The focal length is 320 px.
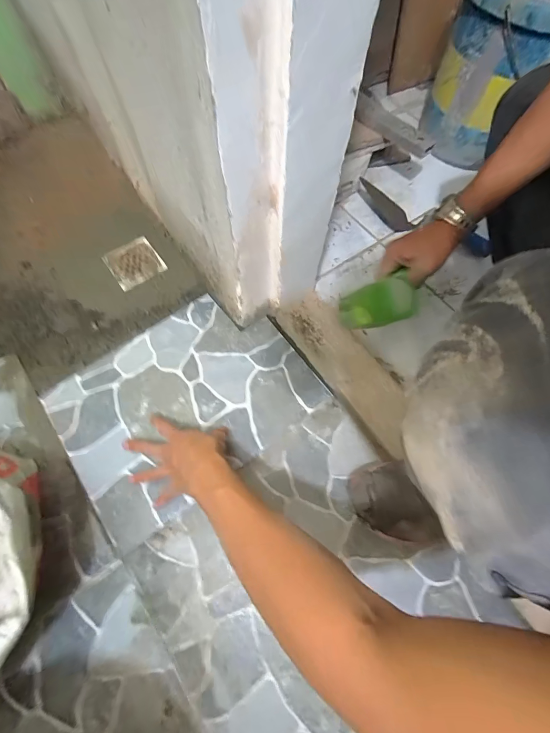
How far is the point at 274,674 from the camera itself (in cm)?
41.9

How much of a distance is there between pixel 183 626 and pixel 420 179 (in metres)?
1.03

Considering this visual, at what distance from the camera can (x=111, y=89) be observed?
1.478 feet

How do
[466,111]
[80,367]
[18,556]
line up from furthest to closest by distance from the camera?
1. [466,111]
2. [80,367]
3. [18,556]

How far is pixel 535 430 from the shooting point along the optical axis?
108mm

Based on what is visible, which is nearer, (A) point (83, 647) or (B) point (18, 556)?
(B) point (18, 556)

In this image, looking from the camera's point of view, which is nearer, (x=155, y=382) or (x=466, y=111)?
(x=155, y=382)

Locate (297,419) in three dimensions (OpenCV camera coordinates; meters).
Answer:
(0.037, 0.089, 0.539)

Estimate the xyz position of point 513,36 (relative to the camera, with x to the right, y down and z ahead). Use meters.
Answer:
(0.438, -0.605, 0.591)

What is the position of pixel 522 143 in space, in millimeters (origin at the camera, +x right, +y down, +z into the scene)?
(275, -247, 358)

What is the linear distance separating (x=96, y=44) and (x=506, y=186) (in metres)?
0.54

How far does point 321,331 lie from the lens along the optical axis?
1.887 ft

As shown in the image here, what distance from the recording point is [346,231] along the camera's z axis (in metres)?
0.74

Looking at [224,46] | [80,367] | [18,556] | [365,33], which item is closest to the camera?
[224,46]

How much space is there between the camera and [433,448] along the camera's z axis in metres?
0.14

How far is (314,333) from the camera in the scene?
57.3 centimetres

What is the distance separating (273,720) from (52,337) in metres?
0.68

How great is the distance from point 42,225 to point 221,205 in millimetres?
560

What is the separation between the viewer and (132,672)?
0.42 meters

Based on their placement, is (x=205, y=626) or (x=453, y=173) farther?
(x=453, y=173)

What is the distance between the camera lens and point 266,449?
0.52 m

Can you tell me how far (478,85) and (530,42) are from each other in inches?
4.50

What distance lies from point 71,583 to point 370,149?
3.202 ft
